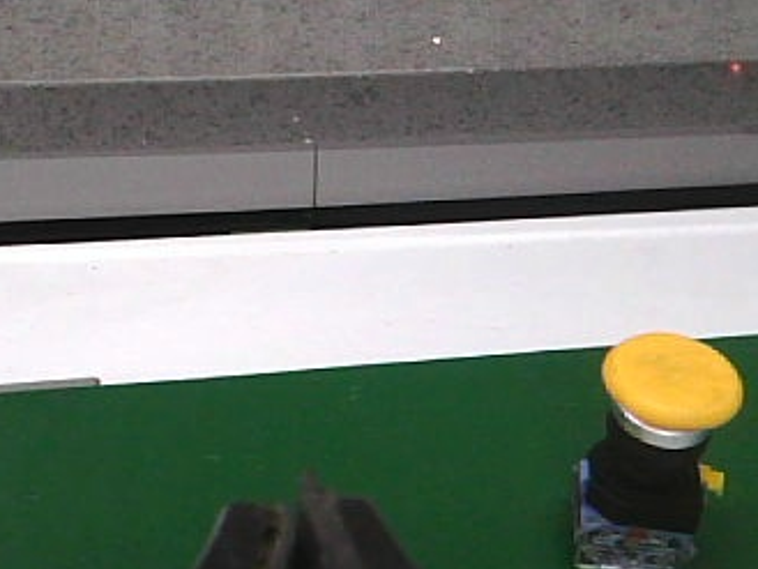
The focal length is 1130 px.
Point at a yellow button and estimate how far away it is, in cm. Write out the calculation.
Pixel: (673, 383)
Edges: (604, 381), (740, 381)
Size in pixels = 740 - 604 = 136 px
True size ≈ 3.7 cm
Distance from the camera = focal length * true size / size in pixels = 1130 * 3.7 / 136 = 30.7 cm
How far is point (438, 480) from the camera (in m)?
0.39
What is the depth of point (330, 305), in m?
0.57
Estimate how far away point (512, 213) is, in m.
0.63
